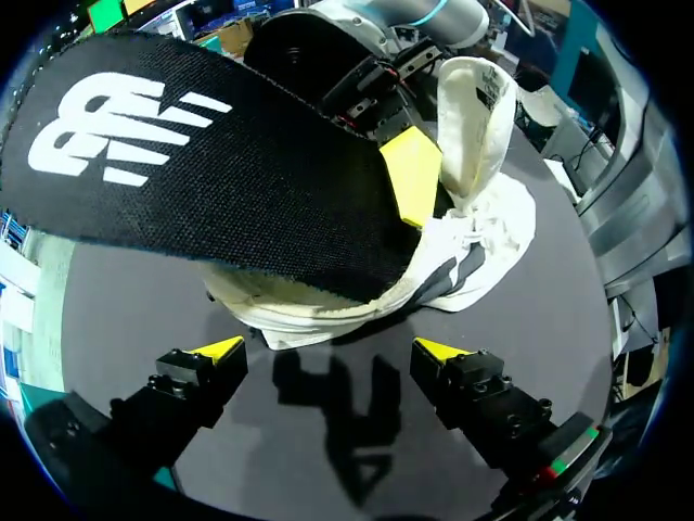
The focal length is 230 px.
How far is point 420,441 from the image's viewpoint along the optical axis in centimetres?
13.7

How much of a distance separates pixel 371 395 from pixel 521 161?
1.262 ft

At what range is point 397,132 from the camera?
0.088m

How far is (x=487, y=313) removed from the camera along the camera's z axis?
0.577 feet

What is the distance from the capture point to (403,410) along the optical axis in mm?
150

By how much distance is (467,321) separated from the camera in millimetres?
175

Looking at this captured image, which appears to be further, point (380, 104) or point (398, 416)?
point (398, 416)

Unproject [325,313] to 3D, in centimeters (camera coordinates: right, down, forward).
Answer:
(-0.7, 2.6, 11.2)

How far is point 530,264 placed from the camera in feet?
0.625

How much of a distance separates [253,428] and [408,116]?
0.239m

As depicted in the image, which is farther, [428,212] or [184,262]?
[184,262]

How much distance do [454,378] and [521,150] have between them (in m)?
0.404

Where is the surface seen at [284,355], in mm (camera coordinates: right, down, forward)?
(-45, 78, 172)

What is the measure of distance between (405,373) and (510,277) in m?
0.144

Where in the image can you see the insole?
(195, 163)

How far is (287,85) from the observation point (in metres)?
0.116

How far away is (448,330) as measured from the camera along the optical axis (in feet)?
0.569

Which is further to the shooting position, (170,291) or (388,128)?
(170,291)
